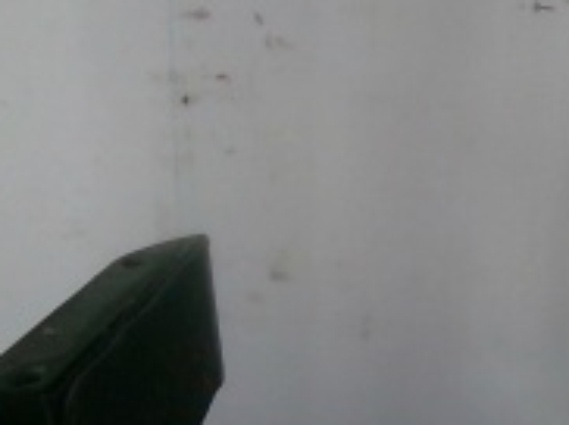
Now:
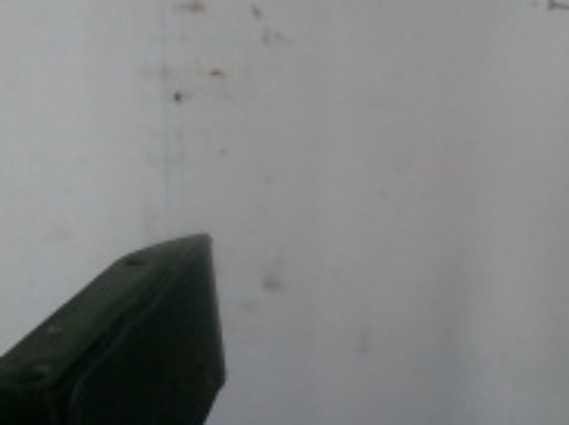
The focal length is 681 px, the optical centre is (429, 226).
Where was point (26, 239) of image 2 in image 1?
[44, 236]
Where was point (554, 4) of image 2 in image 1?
[540, 7]
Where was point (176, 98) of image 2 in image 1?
[184, 101]
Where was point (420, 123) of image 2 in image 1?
[415, 121]
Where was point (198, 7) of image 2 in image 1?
[203, 15]
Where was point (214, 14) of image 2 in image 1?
[218, 21]
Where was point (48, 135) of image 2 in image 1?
[63, 138]
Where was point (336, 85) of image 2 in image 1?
[335, 87]
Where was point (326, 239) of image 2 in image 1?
[328, 231]
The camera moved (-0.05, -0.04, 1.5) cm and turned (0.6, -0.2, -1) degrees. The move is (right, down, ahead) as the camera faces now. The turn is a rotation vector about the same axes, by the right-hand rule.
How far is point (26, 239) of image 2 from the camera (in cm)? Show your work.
Same point in image 1: (44, 236)
Lens distortion: small
With the camera's turn undone = (44, 236) rotated by (-0.6, 0.2, 1) degrees = (47, 236)
Shift in x = 47 - 26 = 21 px
Pixels from centre = 47 - 429 = -382 px
Depth = (focal length · move right - pixels from centre · move ahead) / shift = (681 · (-0.05) - (-382) · 1.5) / 21 = (-34.05 - (-573)) / 21 = 538.95 / 21 = 25.7 cm
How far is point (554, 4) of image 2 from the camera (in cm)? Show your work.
Same point in image 1: (540, 7)
Lens distortion: small
With the camera's turn undone = (540, 7) rotated by (-0.6, 0.2, 1) degrees = (546, 17)
Shift in y = 17 - 4 = 13 px
Pixels from centre = 17 - 226 = -209 px
Depth = (focal length · move down - pixels from centre · move ahead) / shift = (681 · (-0.04) - (-209) · 1.5) / 13 = (-27.24 - (-313.5)) / 13 = 286.26 / 13 = 22.0 cm
